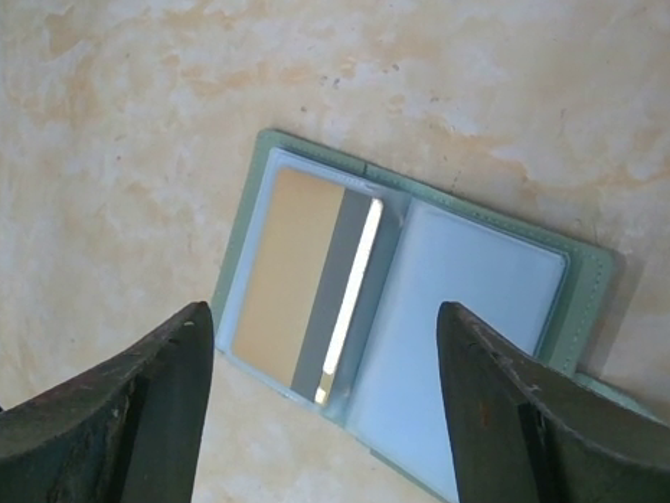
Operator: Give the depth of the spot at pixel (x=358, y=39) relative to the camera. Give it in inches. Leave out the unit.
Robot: 10.0
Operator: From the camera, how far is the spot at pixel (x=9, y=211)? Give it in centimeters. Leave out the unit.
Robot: 40.8
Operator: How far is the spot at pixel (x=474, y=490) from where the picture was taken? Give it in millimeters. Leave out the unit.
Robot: 111
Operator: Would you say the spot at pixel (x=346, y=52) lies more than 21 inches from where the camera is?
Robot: No
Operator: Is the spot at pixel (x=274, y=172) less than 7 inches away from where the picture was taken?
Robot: No
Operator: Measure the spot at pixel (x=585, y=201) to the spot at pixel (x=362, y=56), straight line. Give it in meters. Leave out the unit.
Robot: 0.107
